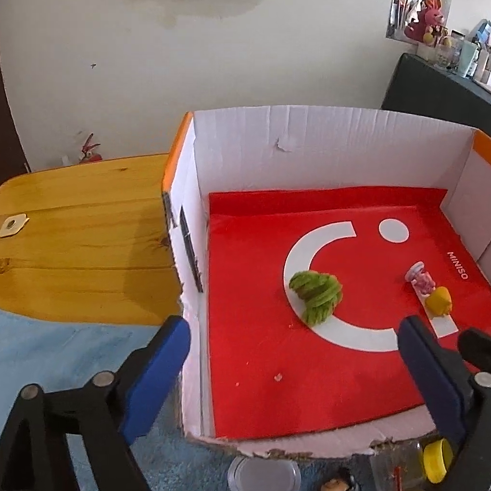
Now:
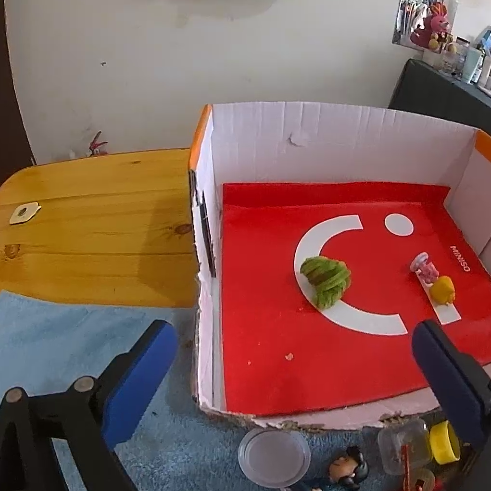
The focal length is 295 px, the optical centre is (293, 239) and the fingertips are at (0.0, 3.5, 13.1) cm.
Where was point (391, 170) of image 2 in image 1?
[385, 174]
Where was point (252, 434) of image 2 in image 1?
[241, 458]
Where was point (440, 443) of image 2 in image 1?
[434, 465]
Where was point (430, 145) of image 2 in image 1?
[425, 147]
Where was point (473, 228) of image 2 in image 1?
[471, 233]
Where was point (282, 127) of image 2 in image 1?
[268, 133]
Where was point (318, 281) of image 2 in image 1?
[307, 297]
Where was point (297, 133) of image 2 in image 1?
[284, 138]
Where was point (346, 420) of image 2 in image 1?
[336, 444]
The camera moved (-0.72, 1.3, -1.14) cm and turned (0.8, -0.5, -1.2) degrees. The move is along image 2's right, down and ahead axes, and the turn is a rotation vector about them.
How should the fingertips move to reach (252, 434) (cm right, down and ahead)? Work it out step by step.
In image 1: (241, 458)
Lens distortion: too large to triangulate
Depth by eye: about 15.1 cm
Right of the camera: about -2.5 cm
Down from the camera: about 11.9 cm
From the fingertips = (right, down, depth) - fingertips = (-2.5, 11.9, 15.1) - (0.0, 3.5, 13.1) = (-2.5, 8.4, 2.0) cm
Between the fingers? no
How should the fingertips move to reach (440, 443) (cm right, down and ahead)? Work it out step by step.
In image 1: (434, 465)
Lens distortion: too large to triangulate
Depth by eye: about 13.1 cm
Right of the camera: about 8.9 cm
Down from the camera: about 12.4 cm
From the fingertips = (right, down, depth) - fingertips = (8.9, 12.4, 13.1) - (0.0, 3.5, 13.1) = (8.9, 8.9, 0.0) cm
Between the fingers? no
